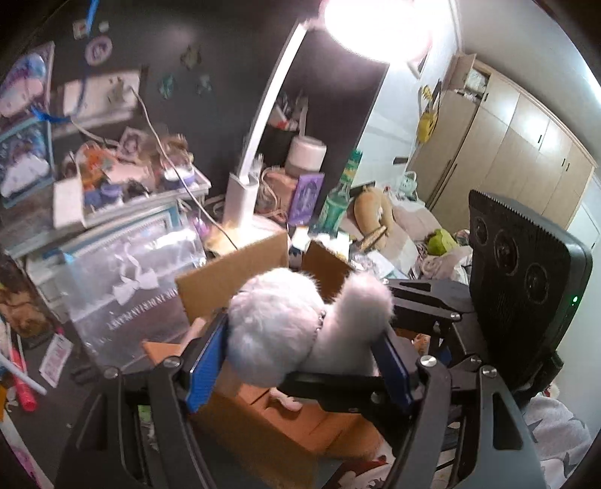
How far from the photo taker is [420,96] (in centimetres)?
131.4

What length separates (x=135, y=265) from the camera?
0.246 m

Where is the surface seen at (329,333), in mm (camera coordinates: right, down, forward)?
(13, 35, 97)

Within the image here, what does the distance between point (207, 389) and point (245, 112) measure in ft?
1.801

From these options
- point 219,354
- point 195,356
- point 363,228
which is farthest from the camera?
point 363,228

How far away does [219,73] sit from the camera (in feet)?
1.134

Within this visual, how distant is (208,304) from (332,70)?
23.50 inches

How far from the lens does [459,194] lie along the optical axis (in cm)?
204.4

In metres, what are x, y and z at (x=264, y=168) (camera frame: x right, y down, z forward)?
(-0.089, -0.218, 0.555)

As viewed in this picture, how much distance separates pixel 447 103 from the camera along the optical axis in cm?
171.3

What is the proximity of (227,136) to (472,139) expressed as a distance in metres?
2.546

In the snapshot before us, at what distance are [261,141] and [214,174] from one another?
0.141 meters

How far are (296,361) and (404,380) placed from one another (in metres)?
0.049

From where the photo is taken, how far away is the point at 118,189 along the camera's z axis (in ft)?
0.734

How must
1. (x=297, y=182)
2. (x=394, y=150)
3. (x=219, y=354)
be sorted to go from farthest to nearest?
(x=394, y=150) > (x=297, y=182) > (x=219, y=354)

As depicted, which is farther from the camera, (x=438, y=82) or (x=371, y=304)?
(x=438, y=82)

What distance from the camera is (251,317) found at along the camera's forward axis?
101 mm

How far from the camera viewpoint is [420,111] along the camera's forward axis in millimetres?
1504

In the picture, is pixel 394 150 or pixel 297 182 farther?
pixel 394 150

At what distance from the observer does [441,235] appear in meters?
1.317

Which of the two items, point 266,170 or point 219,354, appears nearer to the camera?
point 219,354

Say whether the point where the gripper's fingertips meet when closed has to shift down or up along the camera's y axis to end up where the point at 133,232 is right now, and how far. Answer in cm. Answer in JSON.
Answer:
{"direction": "up", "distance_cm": 6.4}

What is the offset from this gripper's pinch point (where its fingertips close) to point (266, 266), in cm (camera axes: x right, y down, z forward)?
(-3.5, -2.2, 11.1)

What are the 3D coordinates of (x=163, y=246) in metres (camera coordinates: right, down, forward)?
(-0.186, -0.010, 0.279)

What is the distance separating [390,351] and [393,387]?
15 mm

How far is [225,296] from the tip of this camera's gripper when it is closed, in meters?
0.103

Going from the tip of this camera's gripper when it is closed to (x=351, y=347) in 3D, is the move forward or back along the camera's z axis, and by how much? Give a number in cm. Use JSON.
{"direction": "back", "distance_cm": 3.7}
